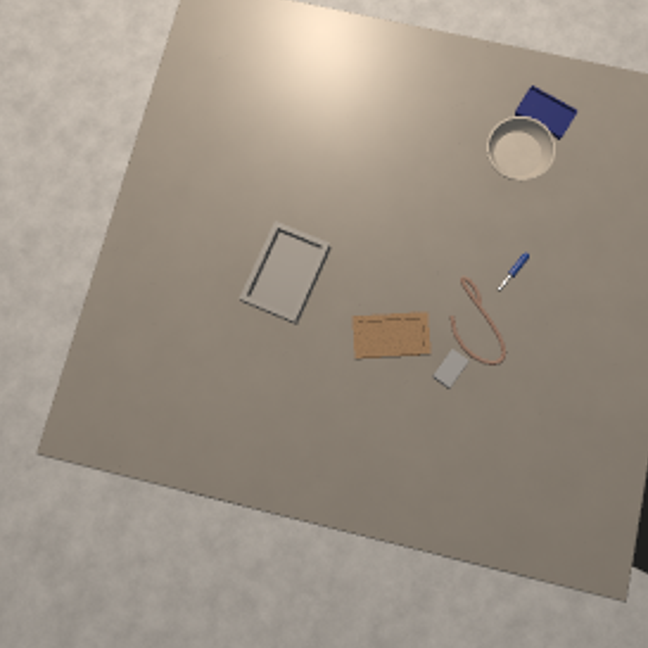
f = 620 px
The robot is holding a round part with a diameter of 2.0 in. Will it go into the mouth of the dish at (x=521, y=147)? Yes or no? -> yes
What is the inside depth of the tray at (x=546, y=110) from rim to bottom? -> ~0.3 in
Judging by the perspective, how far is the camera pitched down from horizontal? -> ~80°
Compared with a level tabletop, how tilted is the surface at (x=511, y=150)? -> ~1°
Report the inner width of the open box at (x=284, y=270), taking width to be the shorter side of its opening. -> ~2.9 in
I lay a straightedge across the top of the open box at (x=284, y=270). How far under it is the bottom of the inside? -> ~0.9 in
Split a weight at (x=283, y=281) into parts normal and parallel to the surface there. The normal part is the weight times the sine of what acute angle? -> ~90°
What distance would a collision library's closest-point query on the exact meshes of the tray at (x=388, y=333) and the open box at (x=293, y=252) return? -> ~2.8 in
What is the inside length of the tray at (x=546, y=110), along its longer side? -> ~3.1 in
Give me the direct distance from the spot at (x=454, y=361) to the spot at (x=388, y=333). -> ~4.1 in
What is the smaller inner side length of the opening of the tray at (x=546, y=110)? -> ~1.9 in
